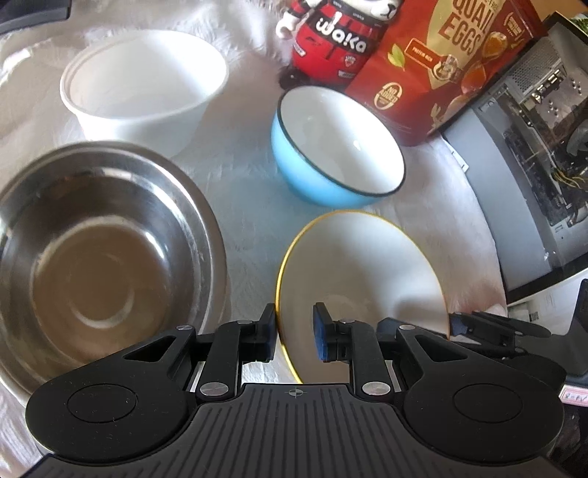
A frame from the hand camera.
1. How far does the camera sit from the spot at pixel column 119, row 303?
161 mm.
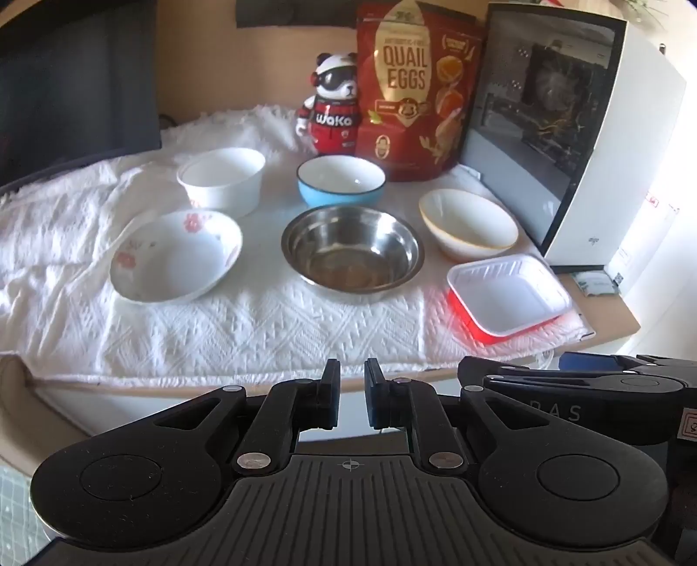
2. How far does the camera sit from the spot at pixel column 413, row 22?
422 mm.
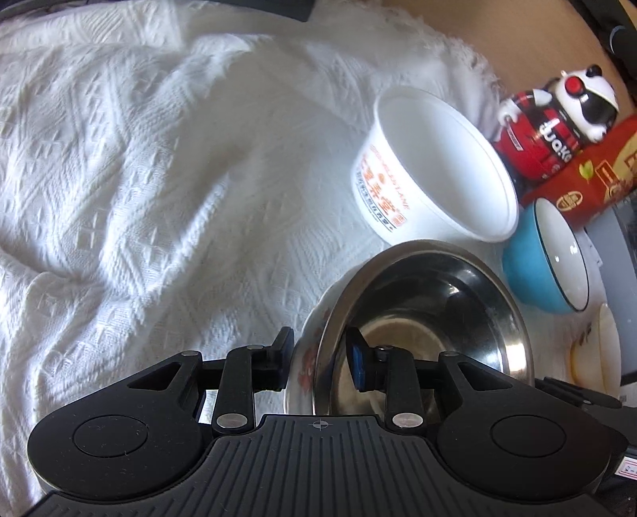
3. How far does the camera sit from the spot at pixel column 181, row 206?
157 mm.
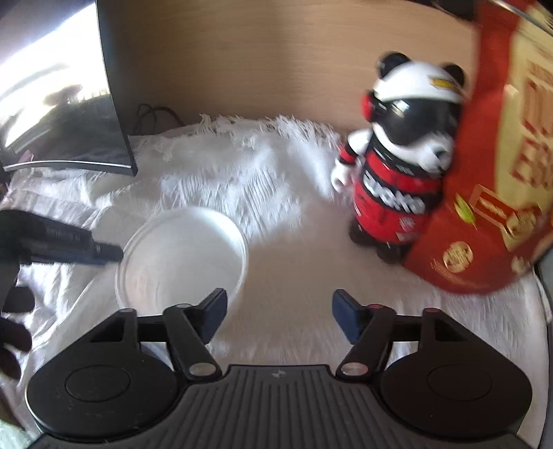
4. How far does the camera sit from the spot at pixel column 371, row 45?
225 mm.
